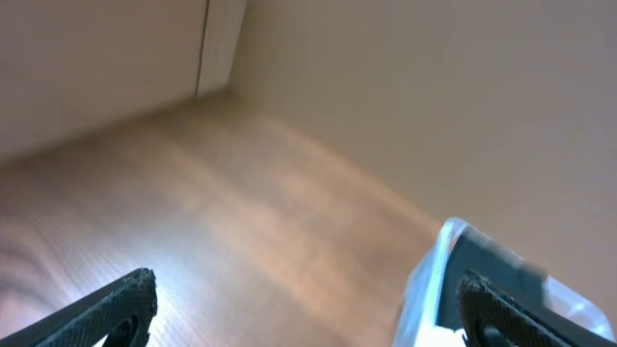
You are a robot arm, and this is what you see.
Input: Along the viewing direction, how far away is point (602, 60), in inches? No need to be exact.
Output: 19 in
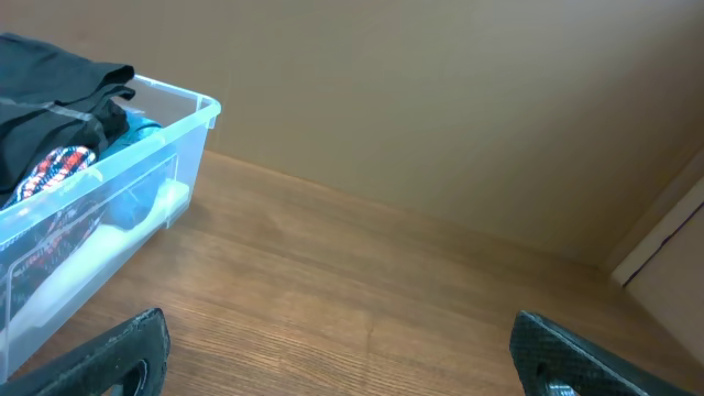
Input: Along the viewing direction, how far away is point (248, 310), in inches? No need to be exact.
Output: 13 in
